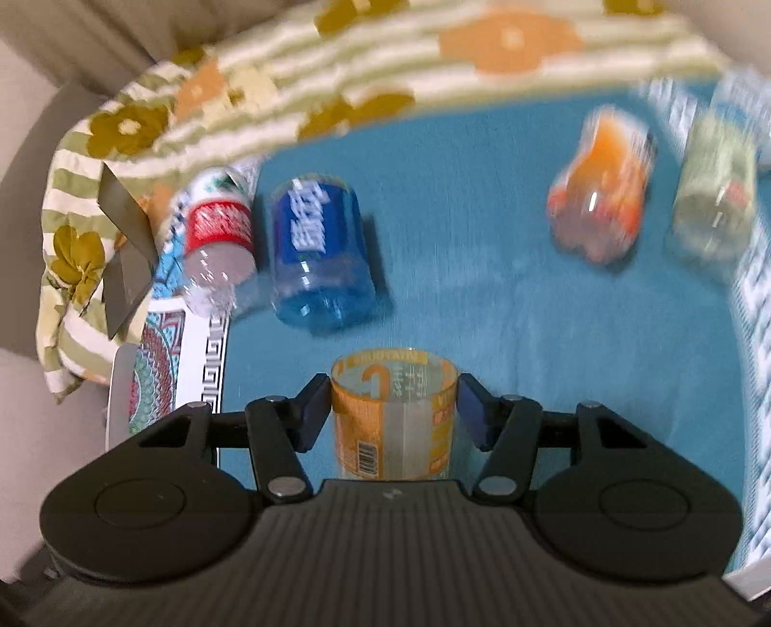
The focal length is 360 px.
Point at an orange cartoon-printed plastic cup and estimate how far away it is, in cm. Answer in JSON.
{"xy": [392, 397], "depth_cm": 12.3}
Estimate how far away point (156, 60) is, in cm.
100.0
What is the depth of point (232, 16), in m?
0.965
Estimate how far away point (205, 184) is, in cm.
27.2
